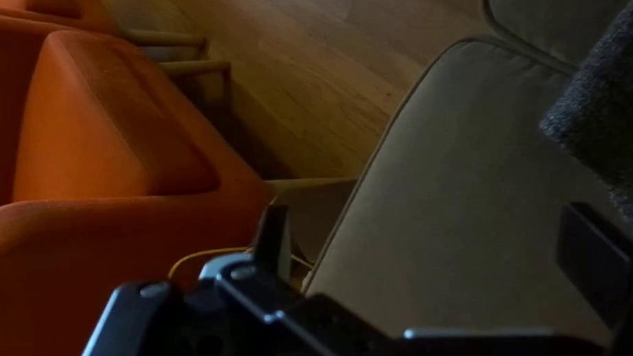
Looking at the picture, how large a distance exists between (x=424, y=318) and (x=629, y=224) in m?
0.16

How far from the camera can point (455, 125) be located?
0.39m

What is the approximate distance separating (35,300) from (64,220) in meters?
0.10

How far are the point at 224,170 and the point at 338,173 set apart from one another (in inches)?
11.93

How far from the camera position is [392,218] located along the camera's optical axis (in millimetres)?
424

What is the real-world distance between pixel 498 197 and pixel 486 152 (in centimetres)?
3.6

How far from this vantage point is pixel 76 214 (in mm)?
618

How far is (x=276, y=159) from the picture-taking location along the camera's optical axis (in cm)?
119.9

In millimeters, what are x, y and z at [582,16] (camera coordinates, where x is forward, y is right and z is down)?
(325, 177, -108)

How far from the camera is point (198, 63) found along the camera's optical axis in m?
1.28

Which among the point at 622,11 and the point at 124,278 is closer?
the point at 622,11

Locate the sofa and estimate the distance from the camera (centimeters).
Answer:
(459, 183), 38.2 centimeters

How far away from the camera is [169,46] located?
138.6 centimetres

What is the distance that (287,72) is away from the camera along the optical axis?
1.16 meters

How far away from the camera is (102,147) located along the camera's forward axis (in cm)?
78.1

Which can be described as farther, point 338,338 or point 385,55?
point 385,55

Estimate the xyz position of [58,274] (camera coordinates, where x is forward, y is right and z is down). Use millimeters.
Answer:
(604, -302, 113)

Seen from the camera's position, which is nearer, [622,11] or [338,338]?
[338,338]
